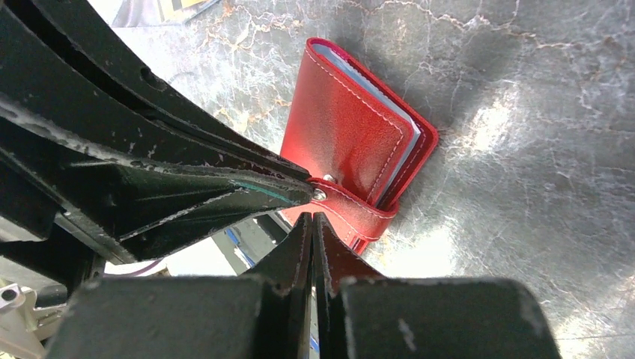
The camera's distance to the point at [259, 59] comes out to 21.7 cm.
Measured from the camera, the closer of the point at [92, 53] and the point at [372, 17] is the point at [92, 53].
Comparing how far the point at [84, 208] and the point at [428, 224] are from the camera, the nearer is the point at [84, 208].
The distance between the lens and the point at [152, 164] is 9.4 cm.
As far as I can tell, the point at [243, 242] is 34.2 cm from the camera.
